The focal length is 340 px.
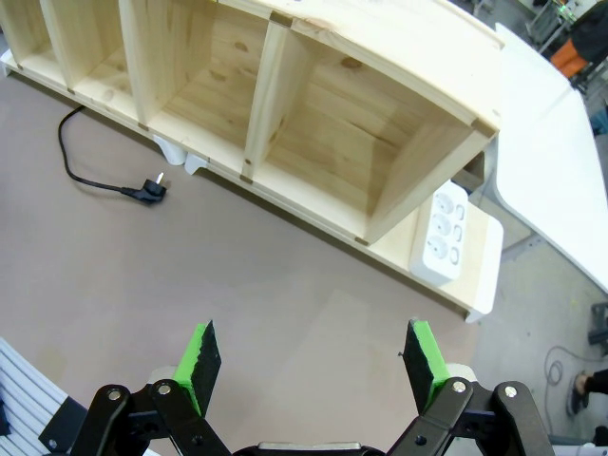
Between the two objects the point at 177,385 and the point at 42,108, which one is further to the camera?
the point at 42,108

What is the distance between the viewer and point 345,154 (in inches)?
21.03

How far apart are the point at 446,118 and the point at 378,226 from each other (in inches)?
6.61

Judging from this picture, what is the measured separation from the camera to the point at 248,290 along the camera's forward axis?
1.614 feet

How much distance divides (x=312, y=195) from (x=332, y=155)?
0.083 meters

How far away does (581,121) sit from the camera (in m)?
1.122

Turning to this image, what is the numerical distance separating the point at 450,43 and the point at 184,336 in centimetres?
47.9

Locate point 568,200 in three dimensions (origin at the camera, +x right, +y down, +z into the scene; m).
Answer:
(0.806, -0.108, 0.832)

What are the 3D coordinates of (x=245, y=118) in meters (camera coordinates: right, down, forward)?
(-0.093, -0.185, 0.517)

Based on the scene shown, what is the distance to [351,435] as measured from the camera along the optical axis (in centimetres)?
44.4

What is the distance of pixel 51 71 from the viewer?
1.538 ft

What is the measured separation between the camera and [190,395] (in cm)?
9.5

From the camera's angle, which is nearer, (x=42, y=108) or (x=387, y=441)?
(x=387, y=441)

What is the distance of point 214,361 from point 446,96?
0.248 m

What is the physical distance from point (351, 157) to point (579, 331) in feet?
7.882

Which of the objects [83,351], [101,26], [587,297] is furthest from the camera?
[587,297]

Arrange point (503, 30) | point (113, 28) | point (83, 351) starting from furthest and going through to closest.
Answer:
point (503, 30)
point (113, 28)
point (83, 351)

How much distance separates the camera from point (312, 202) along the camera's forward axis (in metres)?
0.489

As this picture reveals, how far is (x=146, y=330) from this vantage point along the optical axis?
0.433 metres

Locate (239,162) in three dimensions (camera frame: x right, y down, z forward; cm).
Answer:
(-9.3, -10.6, 48.5)

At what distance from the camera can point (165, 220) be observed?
0.499 m

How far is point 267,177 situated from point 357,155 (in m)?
0.155

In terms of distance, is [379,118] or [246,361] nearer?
[246,361]
